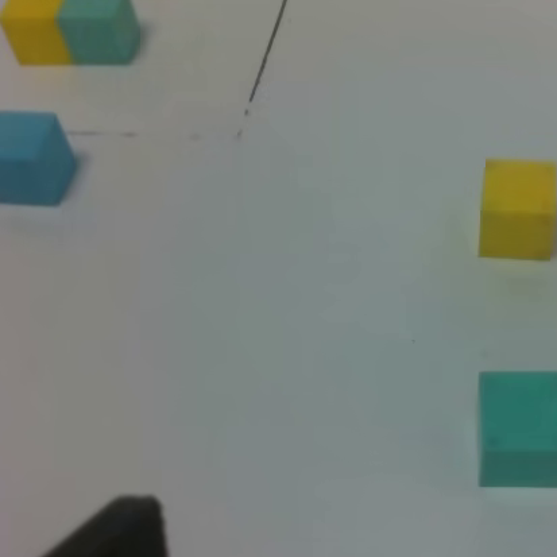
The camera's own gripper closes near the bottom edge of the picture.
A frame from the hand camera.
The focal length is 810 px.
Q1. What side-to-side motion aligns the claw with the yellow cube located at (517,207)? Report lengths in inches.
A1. right 2.4 in

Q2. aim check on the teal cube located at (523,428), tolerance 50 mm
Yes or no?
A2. no

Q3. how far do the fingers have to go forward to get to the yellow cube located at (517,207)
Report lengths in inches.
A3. approximately 13.0 in

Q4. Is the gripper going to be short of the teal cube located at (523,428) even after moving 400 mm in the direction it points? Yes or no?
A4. no

